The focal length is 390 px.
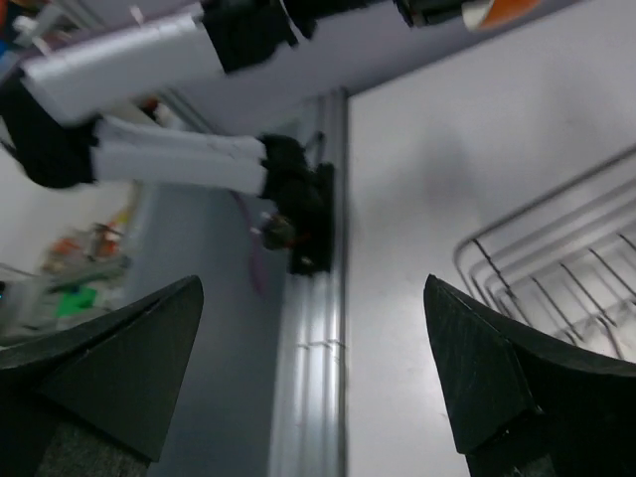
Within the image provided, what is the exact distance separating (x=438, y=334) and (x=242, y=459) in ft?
1.517

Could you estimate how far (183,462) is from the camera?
1.741 ft

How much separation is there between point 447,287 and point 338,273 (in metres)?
0.426

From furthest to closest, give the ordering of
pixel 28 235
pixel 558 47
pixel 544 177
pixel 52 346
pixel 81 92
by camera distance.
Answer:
pixel 28 235, pixel 558 47, pixel 544 177, pixel 81 92, pixel 52 346

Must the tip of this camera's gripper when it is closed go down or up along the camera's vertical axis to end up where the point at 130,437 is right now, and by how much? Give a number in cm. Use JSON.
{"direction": "down", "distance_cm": 3.1}

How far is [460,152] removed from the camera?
552 mm

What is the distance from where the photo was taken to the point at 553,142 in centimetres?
48.8

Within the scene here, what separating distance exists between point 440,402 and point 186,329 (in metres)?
0.354

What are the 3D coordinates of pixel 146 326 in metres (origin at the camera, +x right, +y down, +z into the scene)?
(-0.047, 0.024, 0.103)

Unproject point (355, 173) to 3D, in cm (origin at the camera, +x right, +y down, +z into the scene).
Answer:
(4.7, -10.3, 63.9)

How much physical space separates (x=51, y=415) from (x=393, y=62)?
30.16 inches

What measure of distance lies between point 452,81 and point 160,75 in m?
0.455

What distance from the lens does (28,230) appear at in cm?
204.5

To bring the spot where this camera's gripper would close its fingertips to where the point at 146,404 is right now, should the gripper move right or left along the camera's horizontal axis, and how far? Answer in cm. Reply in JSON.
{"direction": "left", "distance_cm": 4.3}

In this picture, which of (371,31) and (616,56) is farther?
(371,31)

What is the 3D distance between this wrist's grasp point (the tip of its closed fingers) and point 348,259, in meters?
0.413

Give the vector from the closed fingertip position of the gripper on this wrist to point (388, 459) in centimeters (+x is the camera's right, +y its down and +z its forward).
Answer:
(7.0, 21.5, 25.7)

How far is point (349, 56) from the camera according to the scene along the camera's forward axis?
71.7 cm

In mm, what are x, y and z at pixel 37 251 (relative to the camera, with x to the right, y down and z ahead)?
(-1551, 83, 2079)

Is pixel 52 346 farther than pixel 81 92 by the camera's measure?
No

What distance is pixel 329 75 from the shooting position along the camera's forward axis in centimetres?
75.2

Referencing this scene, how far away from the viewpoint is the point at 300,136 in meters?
0.755

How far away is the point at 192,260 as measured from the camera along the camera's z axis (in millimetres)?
744

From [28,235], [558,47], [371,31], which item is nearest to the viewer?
[558,47]

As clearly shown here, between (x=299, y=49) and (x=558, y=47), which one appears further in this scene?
(x=299, y=49)

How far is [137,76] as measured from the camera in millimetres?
365

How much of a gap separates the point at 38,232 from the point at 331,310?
2199mm
